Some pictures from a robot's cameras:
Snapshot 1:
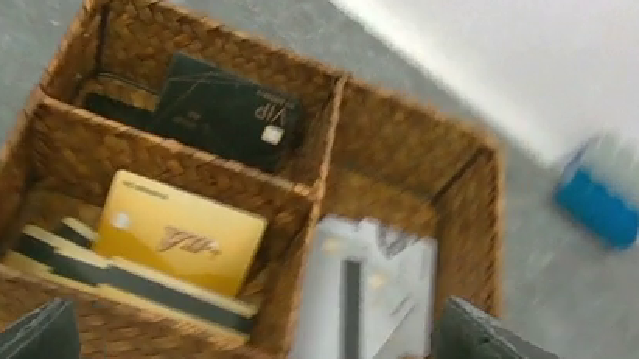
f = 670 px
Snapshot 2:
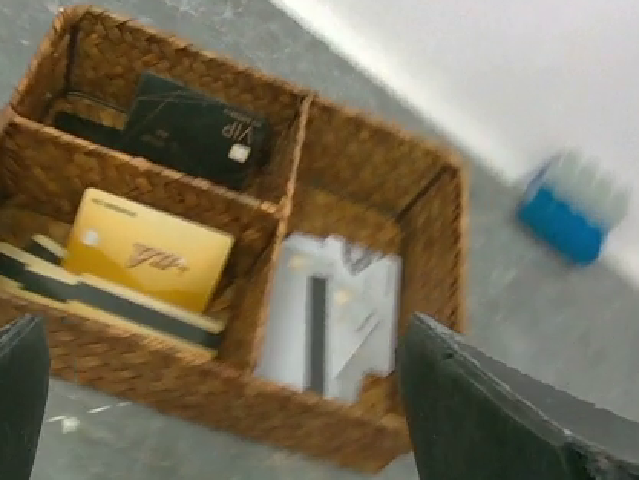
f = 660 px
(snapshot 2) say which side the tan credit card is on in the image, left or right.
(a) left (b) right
(a)
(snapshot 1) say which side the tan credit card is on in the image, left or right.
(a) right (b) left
(b)
